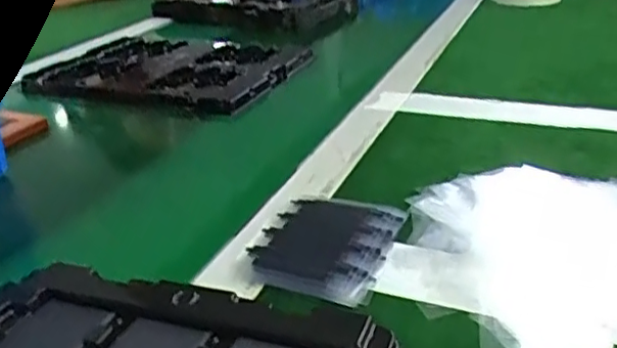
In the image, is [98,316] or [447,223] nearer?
[98,316]

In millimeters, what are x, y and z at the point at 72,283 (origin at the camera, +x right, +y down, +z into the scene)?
(-130, 60, 349)

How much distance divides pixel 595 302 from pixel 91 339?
251 millimetres

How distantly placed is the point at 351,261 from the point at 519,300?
9.2 cm

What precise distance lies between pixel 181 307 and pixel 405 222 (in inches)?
6.00

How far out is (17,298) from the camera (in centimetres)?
34.2

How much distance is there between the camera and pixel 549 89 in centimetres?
65.8

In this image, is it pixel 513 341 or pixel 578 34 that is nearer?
pixel 513 341

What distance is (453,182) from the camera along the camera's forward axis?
17.54 inches

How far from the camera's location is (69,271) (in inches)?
14.16

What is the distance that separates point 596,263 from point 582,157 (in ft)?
0.494

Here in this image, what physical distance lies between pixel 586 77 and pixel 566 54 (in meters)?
0.035

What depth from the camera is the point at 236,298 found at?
32.9 centimetres

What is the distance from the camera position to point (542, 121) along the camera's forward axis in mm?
573

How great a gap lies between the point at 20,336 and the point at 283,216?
0.542ft

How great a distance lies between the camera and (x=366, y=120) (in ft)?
1.888

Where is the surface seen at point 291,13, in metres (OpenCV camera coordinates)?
(-0.023, -0.221, 0.875)

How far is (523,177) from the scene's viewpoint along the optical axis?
1.457 feet

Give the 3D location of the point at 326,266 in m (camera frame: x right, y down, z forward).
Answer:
(0.010, 0.051, 0.353)

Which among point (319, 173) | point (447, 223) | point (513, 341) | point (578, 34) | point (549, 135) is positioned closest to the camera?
point (513, 341)

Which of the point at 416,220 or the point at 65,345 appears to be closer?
the point at 65,345

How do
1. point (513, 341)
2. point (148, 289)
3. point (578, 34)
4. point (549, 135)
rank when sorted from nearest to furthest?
point (513, 341) → point (148, 289) → point (549, 135) → point (578, 34)

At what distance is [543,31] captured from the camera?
0.669m
